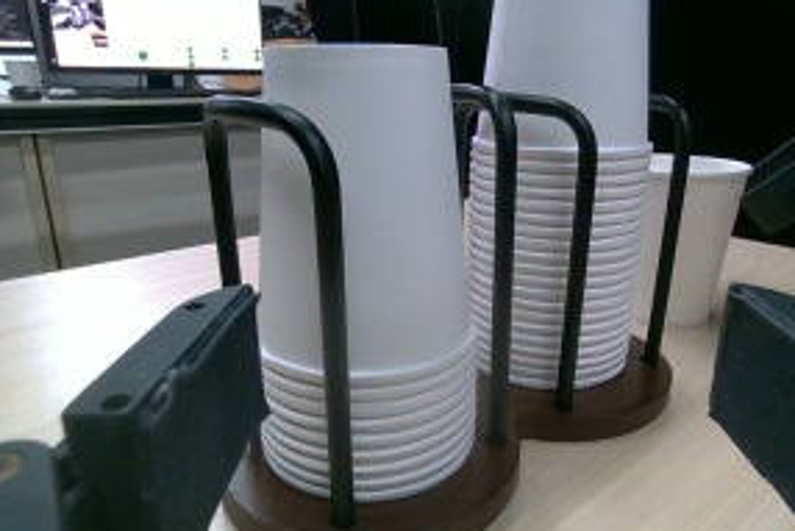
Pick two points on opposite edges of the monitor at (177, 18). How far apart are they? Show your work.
Physical span: about 62.8 cm
Edges: (31, 18), (259, 18)
Span in the image = 259 - 31 = 228 px
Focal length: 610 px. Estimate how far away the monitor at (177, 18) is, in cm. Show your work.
Distance = focal length * physical span / span in the image = 610 * 62.8 / 228 = 168.0 cm
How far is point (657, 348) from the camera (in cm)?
27.7
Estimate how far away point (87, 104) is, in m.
1.256
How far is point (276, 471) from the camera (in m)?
0.198
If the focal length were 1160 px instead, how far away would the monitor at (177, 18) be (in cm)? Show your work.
Distance = focal length * physical span / span in the image = 1160 * 62.8 / 228 = 319.5 cm
